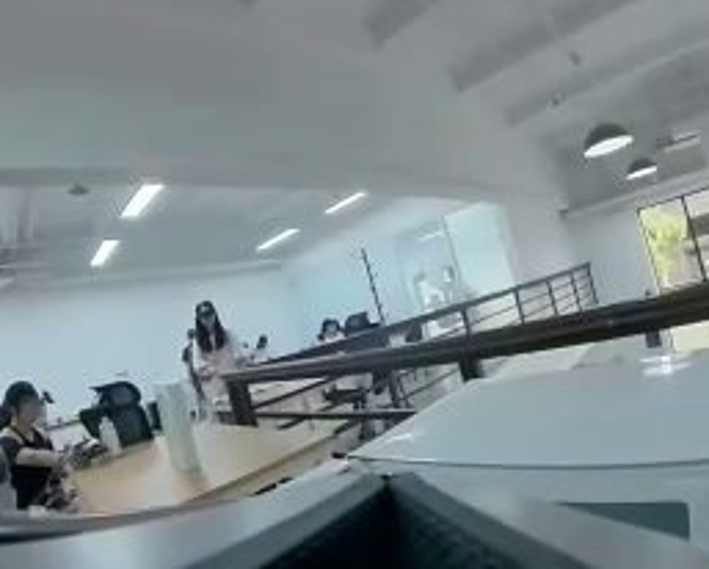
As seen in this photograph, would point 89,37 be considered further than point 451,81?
No

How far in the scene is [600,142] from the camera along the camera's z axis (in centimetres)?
358.4

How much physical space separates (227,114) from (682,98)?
19.556ft

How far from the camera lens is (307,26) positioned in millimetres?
3214

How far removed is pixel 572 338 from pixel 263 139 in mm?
2596

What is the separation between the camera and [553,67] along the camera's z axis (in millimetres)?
4265

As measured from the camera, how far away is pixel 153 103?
241.5 centimetres

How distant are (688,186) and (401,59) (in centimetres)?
433.9

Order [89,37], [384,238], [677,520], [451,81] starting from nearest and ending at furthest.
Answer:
[677,520], [89,37], [451,81], [384,238]

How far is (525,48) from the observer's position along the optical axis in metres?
3.88

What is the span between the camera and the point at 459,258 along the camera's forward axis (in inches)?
196.75

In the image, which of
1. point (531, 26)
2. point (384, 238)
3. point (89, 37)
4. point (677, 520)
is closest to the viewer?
point (677, 520)

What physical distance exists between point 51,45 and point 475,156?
13.938ft

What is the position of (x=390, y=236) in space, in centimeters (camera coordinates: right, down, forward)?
(45.8, -62.4, 532.6)

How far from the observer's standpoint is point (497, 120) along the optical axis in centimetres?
523.1

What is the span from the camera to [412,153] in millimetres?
3979

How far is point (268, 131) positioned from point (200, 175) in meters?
0.66

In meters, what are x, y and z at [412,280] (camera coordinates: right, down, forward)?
(0.719, -0.051, 5.147)

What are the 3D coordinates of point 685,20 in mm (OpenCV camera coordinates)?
(3713, -3006, 3396)

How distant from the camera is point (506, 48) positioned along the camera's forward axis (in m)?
4.00

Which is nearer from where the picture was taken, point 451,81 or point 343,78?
point 343,78

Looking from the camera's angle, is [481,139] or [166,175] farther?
[481,139]

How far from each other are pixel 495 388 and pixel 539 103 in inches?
215.12
